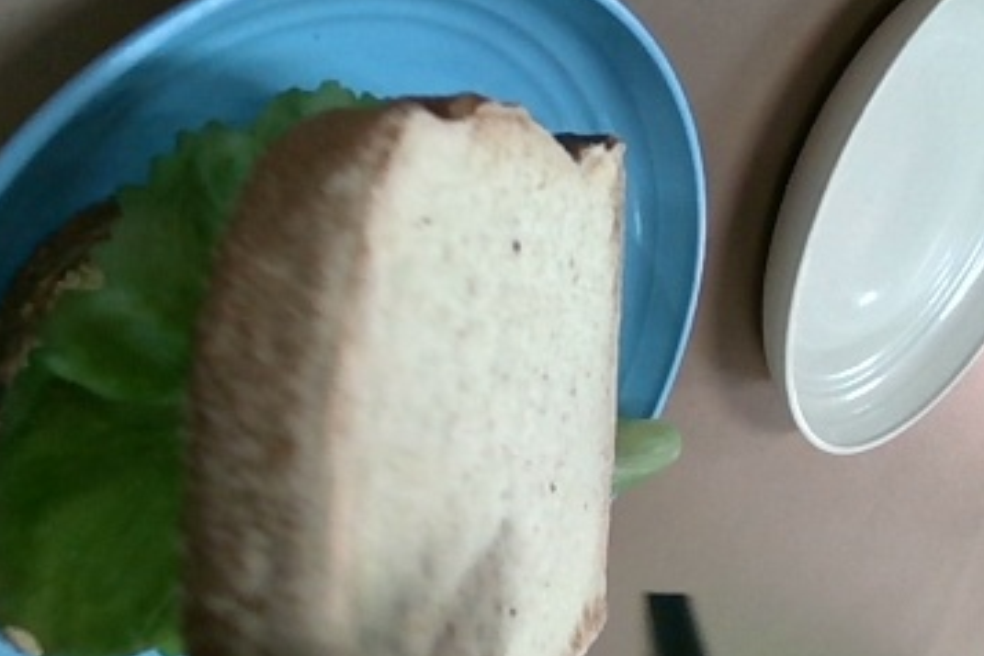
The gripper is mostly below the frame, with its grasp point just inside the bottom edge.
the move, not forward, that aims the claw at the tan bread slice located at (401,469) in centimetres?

Left by 0.3 cm, up by 4.5 cm.

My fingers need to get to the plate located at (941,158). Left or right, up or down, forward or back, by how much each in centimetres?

Right by 16.9 cm, up by 7.4 cm, forward by 25.7 cm.

